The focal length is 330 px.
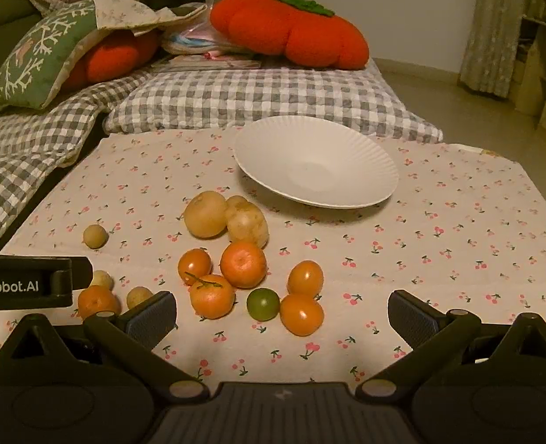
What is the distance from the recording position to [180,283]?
1.011ft

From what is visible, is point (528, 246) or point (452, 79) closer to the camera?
point (528, 246)

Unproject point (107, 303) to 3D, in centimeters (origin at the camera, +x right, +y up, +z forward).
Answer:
(-14.8, -7.3, 25.9)

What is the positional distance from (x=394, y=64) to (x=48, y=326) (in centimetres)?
258.4

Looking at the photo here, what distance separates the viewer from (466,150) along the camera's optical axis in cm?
51.1

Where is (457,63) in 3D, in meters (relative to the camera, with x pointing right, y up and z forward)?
(1.415, 1.220, 2.003)

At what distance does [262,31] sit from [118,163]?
1.203 feet

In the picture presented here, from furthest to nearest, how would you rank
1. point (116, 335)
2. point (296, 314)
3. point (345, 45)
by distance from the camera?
point (345, 45), point (296, 314), point (116, 335)

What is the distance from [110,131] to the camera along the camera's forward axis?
56.1 cm

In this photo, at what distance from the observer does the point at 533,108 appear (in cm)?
169.8

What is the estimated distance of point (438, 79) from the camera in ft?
6.925

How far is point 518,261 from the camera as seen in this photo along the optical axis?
31.0 centimetres

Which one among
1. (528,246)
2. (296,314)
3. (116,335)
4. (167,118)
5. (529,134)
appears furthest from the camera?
(529,134)

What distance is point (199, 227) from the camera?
0.338 m

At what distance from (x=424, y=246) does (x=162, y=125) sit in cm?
47.5

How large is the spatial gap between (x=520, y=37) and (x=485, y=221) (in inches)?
89.61

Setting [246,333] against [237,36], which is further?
[237,36]

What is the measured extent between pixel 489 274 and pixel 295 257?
0.219 meters

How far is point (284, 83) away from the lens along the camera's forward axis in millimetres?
554

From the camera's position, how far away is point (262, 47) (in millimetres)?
586

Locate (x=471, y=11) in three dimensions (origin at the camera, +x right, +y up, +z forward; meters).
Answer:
(1.453, 1.555, 1.704)

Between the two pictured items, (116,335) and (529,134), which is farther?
(529,134)

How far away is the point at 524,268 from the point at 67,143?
27.90 inches
